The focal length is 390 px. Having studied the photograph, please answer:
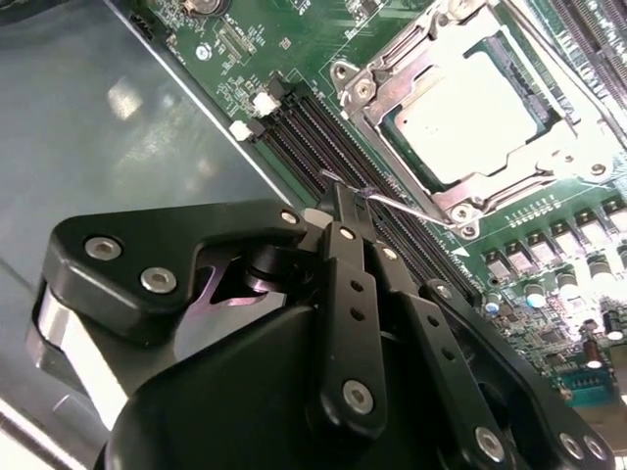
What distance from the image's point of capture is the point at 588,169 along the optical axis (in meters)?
0.15

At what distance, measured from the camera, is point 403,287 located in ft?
0.36

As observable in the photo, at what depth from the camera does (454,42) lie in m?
0.14

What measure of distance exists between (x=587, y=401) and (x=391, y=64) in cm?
19.7

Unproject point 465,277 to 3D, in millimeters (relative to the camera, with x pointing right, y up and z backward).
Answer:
(79, -23, -199)

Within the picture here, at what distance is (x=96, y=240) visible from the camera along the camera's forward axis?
0.241 ft

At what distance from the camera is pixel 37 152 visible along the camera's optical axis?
0.13 meters

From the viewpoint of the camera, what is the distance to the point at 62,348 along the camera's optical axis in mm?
74

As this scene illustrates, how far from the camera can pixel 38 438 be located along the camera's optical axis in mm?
101

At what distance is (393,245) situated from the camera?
205 millimetres

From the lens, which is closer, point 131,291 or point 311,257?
point 131,291

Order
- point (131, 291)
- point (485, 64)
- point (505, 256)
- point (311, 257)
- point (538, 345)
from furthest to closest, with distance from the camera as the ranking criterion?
point (538, 345) → point (505, 256) → point (485, 64) → point (311, 257) → point (131, 291)

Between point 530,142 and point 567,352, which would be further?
point 567,352

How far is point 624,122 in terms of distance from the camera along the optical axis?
0.448ft

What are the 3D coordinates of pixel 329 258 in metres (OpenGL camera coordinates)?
(0.004, -0.007, -0.101)

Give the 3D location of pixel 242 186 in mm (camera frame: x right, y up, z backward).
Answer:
(-35, 23, -193)

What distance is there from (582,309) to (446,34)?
14.3 centimetres

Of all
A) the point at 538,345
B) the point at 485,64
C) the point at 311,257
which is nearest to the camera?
the point at 311,257

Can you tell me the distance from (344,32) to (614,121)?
0.11 meters

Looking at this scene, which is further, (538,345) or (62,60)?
(538,345)

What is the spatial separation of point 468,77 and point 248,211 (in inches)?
3.86

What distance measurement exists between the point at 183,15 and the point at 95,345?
0.553 feet

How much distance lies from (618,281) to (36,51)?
0.854ft
